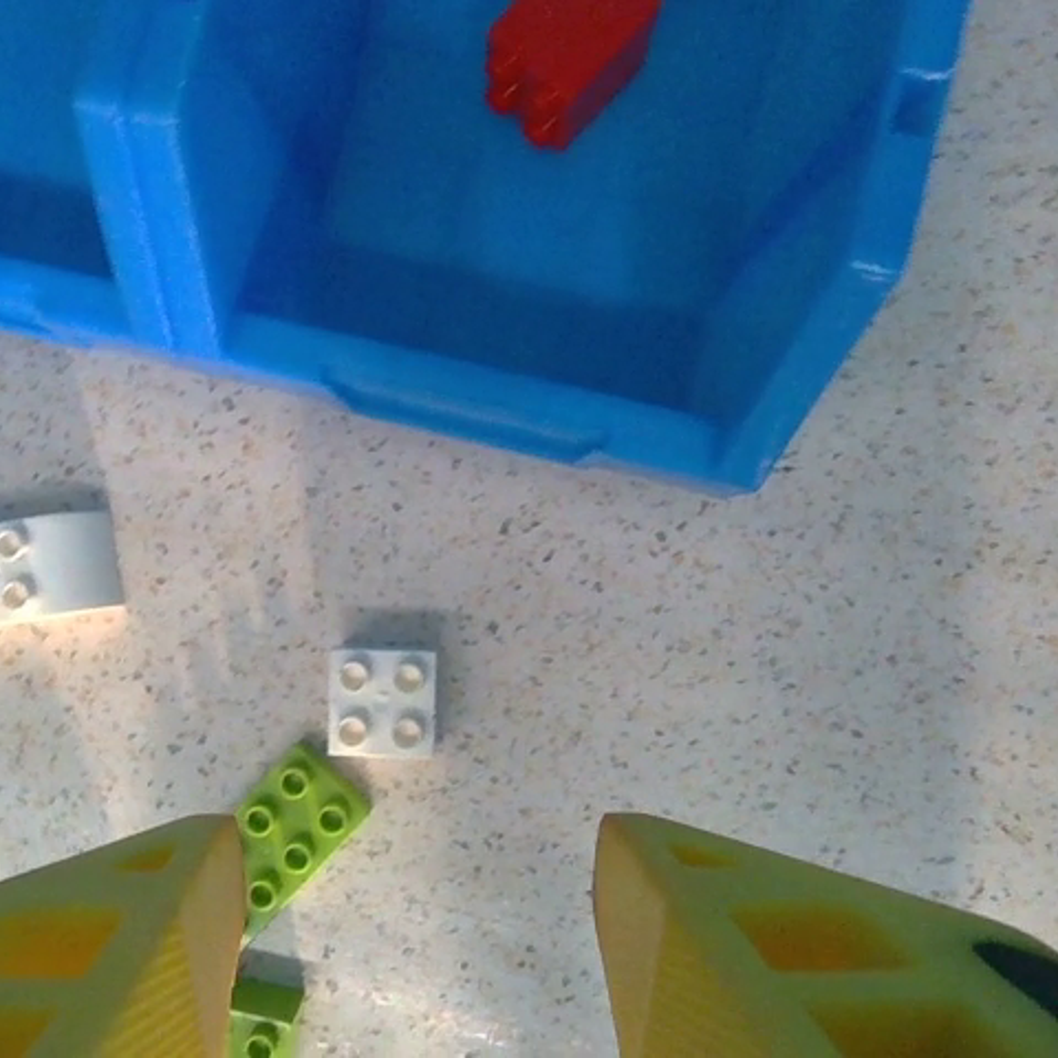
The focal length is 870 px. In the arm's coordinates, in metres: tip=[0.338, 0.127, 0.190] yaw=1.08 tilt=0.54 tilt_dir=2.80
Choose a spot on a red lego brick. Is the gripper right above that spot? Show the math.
Red lego brick: pixel (560, 60)
Going straight down, the gripper lands at: (465, 689)
Offset right in the image ≈ 0.030 m
Offset up in the image ≈ 0.178 m
Image right, in the arm's axes = (cos(yaw), sin(yaw)) = (cos(1.08), sin(1.08)) = (0.471, 0.882)
Image up, in the arm's axes = (-sin(yaw), cos(yaw)) = (-0.882, 0.471)
Move = offset right × image right + offset up × image up = 0.030 × (0.471, 0.882) + 0.178 × (-0.882, 0.471) = (-0.143, 0.110) m
Goal = tip + move = (0.338, 0.127) + (-0.143, 0.110) = (0.195, 0.237) m
Length of the move = √((-0.143)² + 0.110²) = 0.180 m
Lined up (within 0.02 m)? 0.180 ≥ 0.02, so no
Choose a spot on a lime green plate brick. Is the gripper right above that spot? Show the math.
Lime green plate brick: pixel (305, 810)
Going straight down, the gripper lands at: (465, 689)
Offset right in the image ≈ -0.050 m
Offset up in the image ≈ -0.036 m
Image right, in the arm's axes = (cos(yaw), sin(yaw)) = (cos(1.08), sin(1.08)) = (0.471, 0.882)
Image up, in the arm's axes = (-sin(yaw), cos(yaw)) = (-0.882, 0.471)
Move = offset right × image right + offset up × image up = -0.050 × (0.471, 0.882) + (-0.036) × (-0.882, 0.471) = (0.008, -0.061) m
Goal = tip + move = (0.338, 0.127) + (0.008, -0.061) = (0.346, 0.066) m
Length of the move = √(0.008² + (-0.061)²) = 0.062 m
Lined up (within 0.02 m)? 0.062 ≥ 0.02, so no
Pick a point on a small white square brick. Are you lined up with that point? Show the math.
Small white square brick: pixel (380, 688)
Going straight down, the gripper lands at: (465, 689)
Offset right in the image ≈ -0.025 m
Offset up in the image ≈ 0.002 m
Image right, in the arm's axes = (cos(yaw), sin(yaw)) = (cos(1.08), sin(1.08)) = (0.471, 0.882)
Image up, in the arm's axes = (-sin(yaw), cos(yaw)) = (-0.882, 0.471)
Move = offset right × image right + offset up × image up = -0.025 × (0.471, 0.882) + 0.002 × (-0.882, 0.471) = (-0.014, -0.021) m
Goal = tip + move = (0.338, 0.127) + (-0.014, -0.021) = (0.324, 0.106) m
Length of the move = √((-0.014)² + (-0.021)²) = 0.025 m
Lined up (within 0.02 m)? 0.025 ≥ 0.02, so no
